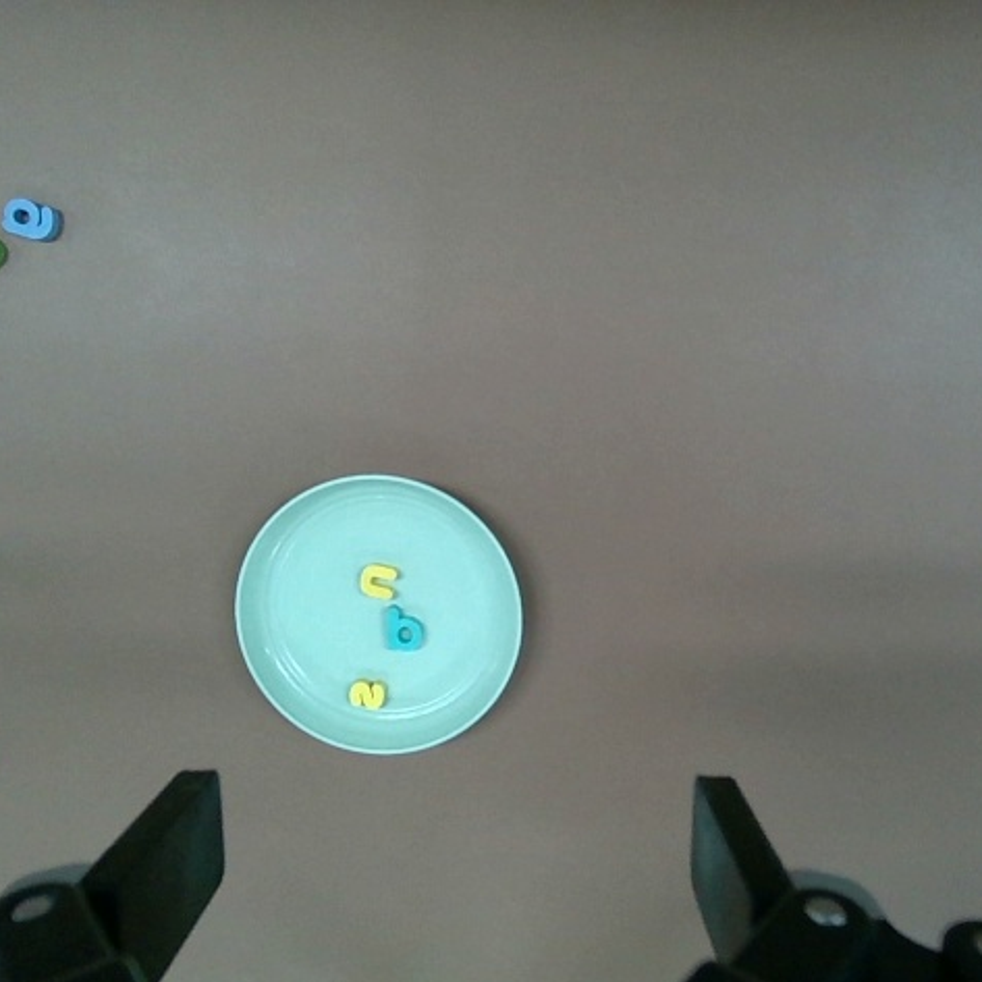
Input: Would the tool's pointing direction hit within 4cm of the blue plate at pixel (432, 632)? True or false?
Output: false
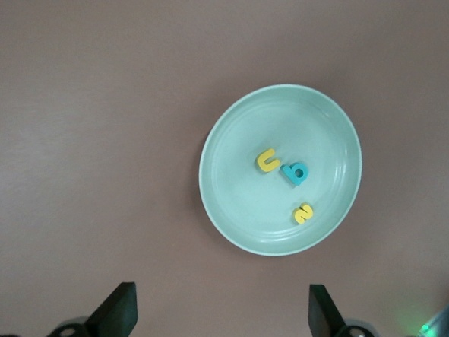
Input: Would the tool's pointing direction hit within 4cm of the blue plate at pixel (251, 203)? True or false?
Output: true
